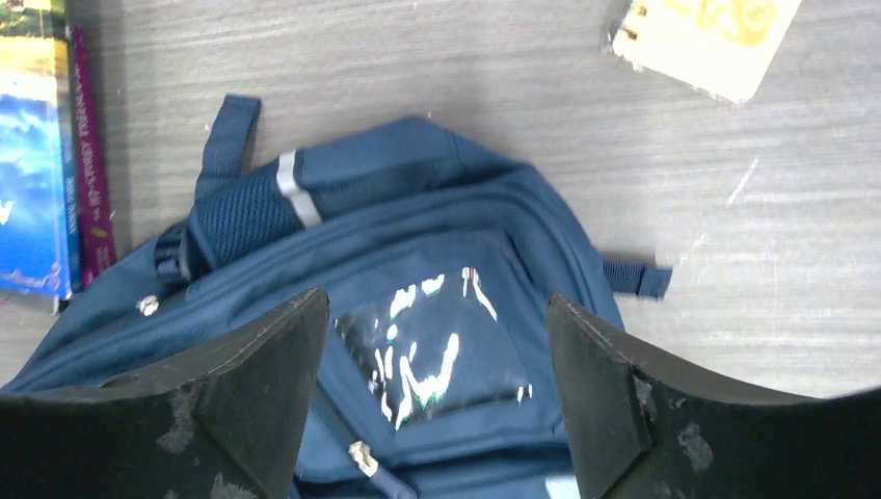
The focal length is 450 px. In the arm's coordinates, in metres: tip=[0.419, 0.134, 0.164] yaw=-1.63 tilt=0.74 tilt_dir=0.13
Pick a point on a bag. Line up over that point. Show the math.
Bag: at (396, 217)
Going straight down, the gripper lands at: (459, 265)
Error right in the picture ~ -0.034 m
Error up in the picture ~ 0.021 m
Picture right, in the arm's axes = (cos(yaw), sin(yaw)) = (cos(-1.63), sin(-1.63)) = (-0.059, -0.998)
Picture up, in the arm's axes = (-sin(yaw), cos(yaw)) = (0.998, -0.059)
Move = error right * picture right + error up * picture up = -0.034 * (-0.059, -0.998) + 0.021 * (0.998, -0.059) = (0.023, 0.033) m
New position = tip + move = (0.419, 0.134) + (0.023, 0.033) = (0.442, 0.167) m
Distance to move = sqrt(0.023**2 + 0.033**2) = 0.040 m
Lined up to begin with (within 0.02 m)? 0.040 >= 0.02, so no
